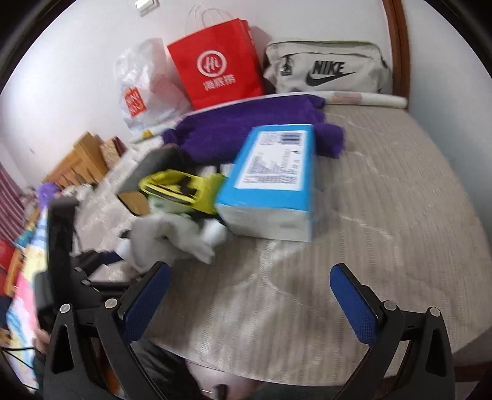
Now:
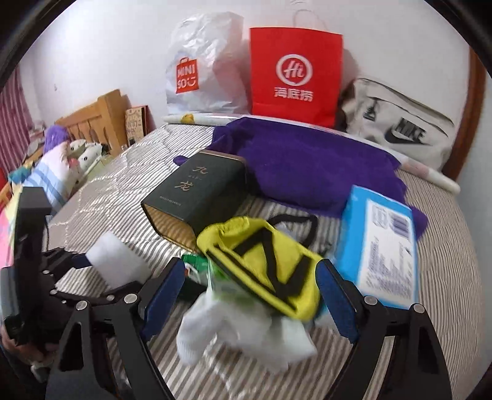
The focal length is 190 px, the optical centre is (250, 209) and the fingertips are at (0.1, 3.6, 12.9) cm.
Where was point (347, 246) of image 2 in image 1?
[234, 165]
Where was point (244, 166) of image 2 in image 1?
[175, 148]
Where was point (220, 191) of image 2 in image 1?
[162, 168]
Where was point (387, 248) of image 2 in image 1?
[270, 155]
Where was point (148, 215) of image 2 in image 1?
[125, 204]
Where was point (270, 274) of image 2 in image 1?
[181, 188]
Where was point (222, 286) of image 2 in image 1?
[157, 203]
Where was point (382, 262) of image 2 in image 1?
[262, 165]
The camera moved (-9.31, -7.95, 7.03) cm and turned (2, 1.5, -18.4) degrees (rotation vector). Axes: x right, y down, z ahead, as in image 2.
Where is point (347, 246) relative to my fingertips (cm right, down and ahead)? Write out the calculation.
In image 1: (234, 165)
Lens distortion: too large to triangulate
Depth ≈ 14.8 cm
Right of the camera ≈ 8.5 cm
Down from the camera ≈ 3.2 cm
From the fingertips = (right, down, depth) - fingertips = (8.5, 3.2, 14.8) - (0.1, 3.6, 12.9) = (8.4, -0.4, 1.9) cm
If I closed now, would that point be between the fingertips? no
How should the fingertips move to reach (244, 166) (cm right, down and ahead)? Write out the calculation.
In image 1: (175, 148)
Lens distortion: too large to triangulate
Depth ≈ 23.6 cm
Right of the camera ≈ -0.7 cm
Down from the camera ≈ -5.5 cm
From the fingertips = (right, down, depth) - fingertips = (-0.7, -5.5, 23.6) - (0.1, 3.6, 12.9) = (-0.8, -9.1, 10.7) cm
If I closed now, would that point be between the fingertips? no
